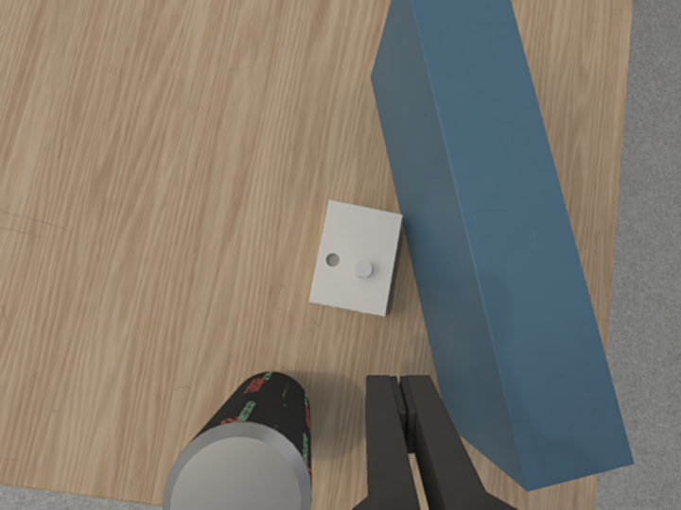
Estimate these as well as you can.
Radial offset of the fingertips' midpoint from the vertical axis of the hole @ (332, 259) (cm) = 5 centimetres
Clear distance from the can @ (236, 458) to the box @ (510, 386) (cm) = 9 centimetres
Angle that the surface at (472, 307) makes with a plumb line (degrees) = 0 degrees
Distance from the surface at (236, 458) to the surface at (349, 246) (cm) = 15 centimetres
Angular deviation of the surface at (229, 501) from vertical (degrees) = 90 degrees
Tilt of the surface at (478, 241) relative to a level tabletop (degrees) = 0 degrees
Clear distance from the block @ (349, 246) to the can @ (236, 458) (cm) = 5 centimetres
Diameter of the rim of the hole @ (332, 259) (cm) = 1 centimetre
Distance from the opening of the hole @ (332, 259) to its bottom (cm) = 1 centimetre
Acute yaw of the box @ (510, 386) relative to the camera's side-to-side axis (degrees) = 79 degrees
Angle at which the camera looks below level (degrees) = 82 degrees
